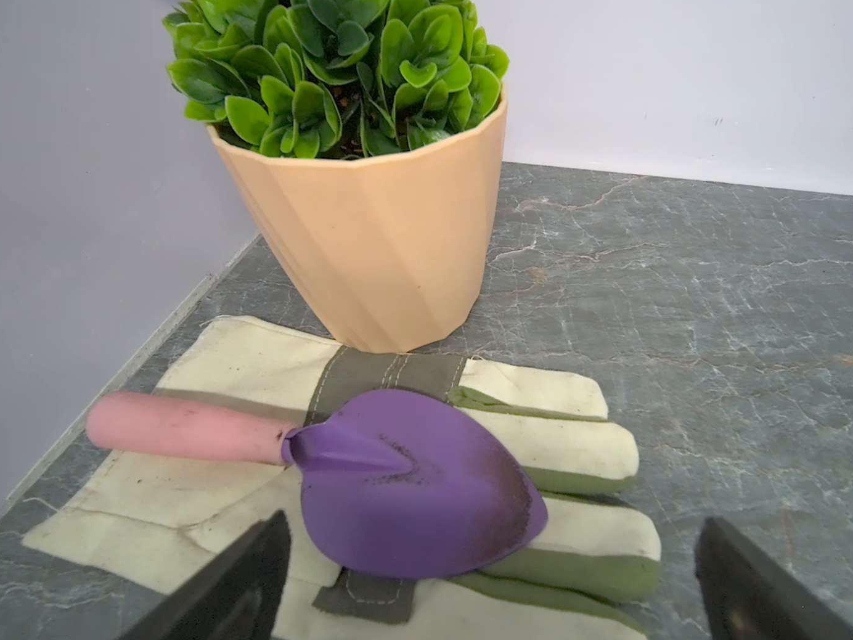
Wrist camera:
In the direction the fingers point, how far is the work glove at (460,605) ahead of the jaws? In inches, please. Close to 1.3 in.
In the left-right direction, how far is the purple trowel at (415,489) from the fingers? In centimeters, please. Just about 2.5 cm left.
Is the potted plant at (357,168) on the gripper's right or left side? Left for the potted plant at (357,168).
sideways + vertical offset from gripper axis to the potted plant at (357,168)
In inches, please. Move the gripper 1.7 in left and 2.5 in up.
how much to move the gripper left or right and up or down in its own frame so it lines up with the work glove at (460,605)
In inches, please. The in-plane displacement from the gripper axis to the work glove at (460,605) amounts to 0.3 in left and 3.0 in down.
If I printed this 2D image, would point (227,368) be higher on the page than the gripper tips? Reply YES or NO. YES.
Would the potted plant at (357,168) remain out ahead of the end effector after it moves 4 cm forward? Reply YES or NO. YES
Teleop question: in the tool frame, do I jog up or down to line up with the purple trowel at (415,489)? Move the gripper down.
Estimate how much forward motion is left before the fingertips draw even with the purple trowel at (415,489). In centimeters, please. Roughly 5.9 cm.
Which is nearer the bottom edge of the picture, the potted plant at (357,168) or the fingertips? The fingertips are closer to the bottom edge than the potted plant at (357,168).
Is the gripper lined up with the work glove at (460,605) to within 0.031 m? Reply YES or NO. NO
